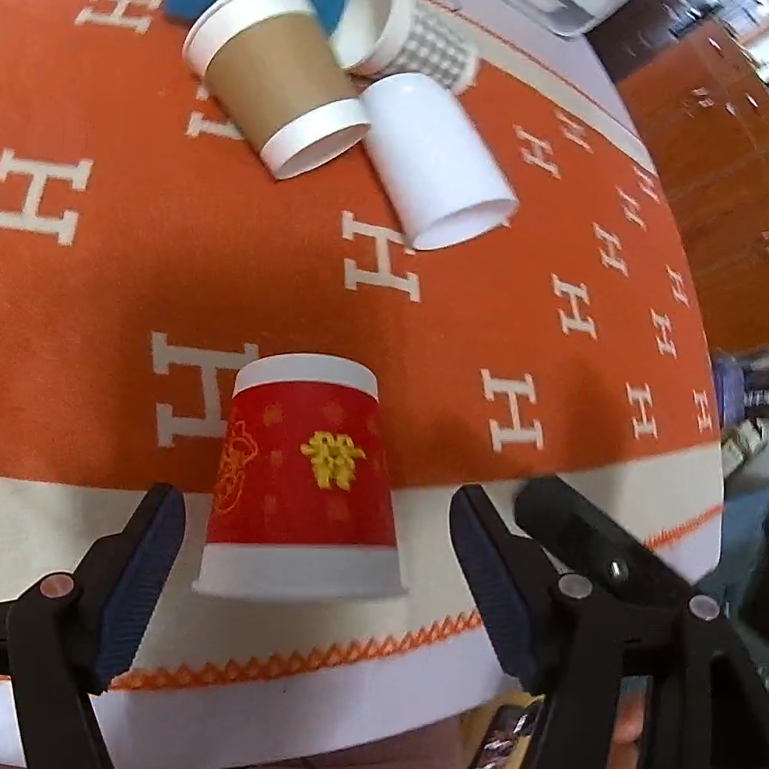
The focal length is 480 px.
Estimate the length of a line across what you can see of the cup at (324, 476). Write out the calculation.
Actual size: about 5.7 cm
Opposite edges: (216, 480), (387, 474)
Size in the image = sqrt((387 - 216)^2 + (480 - 474)^2) = 171 px
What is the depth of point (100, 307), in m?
0.19
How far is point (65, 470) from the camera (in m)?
0.16
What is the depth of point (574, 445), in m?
0.30
